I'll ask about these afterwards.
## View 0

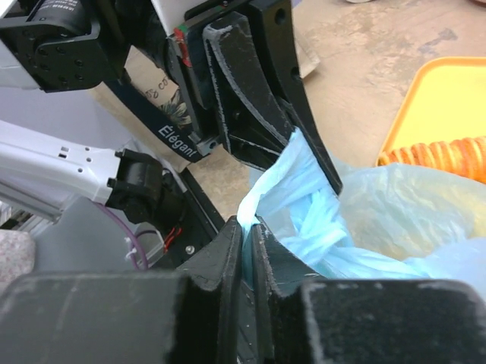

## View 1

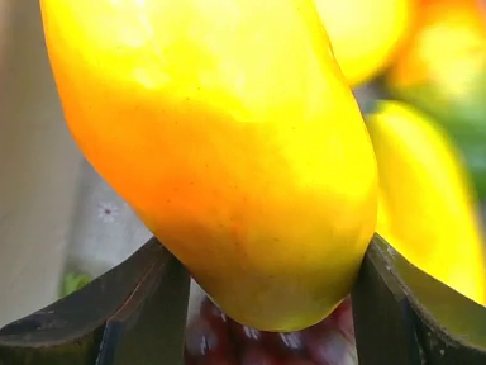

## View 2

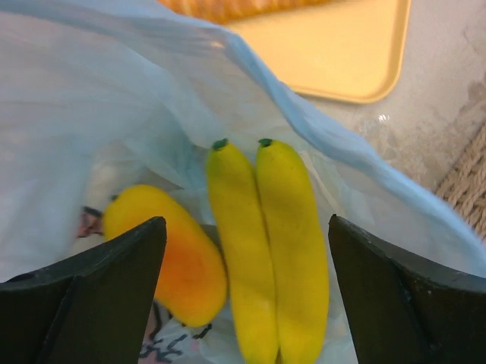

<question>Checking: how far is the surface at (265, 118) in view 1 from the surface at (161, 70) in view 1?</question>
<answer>19 mm</answer>
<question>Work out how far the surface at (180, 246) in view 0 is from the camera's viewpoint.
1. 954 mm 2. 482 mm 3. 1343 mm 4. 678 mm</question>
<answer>2</answer>
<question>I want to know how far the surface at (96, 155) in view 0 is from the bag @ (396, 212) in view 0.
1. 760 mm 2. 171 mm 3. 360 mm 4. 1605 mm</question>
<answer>3</answer>
